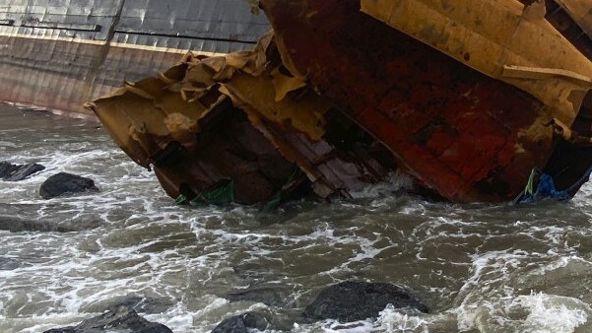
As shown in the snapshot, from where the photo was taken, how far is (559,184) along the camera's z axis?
794 cm

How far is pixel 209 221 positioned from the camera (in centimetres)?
794

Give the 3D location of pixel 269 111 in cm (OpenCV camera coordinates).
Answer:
(-25, -57, 718)

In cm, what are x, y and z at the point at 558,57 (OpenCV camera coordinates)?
(236, -98, 599)

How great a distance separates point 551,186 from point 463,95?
6.78 ft

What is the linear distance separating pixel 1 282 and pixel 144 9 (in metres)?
10.8

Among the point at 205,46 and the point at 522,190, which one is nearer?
the point at 522,190

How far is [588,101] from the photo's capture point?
6.40m

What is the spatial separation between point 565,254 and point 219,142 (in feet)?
13.2

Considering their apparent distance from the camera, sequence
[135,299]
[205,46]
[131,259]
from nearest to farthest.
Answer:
[135,299] < [131,259] < [205,46]

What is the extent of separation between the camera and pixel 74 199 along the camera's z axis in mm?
9283

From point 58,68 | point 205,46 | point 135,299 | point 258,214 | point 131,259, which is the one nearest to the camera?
point 135,299

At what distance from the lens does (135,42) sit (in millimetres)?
15910

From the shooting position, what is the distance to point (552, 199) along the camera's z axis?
807cm

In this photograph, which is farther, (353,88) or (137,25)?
(137,25)

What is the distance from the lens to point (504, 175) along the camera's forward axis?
726 centimetres

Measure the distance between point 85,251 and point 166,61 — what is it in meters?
8.26

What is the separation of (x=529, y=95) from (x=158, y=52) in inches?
408

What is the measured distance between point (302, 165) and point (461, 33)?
2586 millimetres

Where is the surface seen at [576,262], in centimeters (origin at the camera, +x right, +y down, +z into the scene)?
(248, 84, 595)

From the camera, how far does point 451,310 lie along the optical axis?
5171 millimetres

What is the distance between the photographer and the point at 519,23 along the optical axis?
5.78 meters
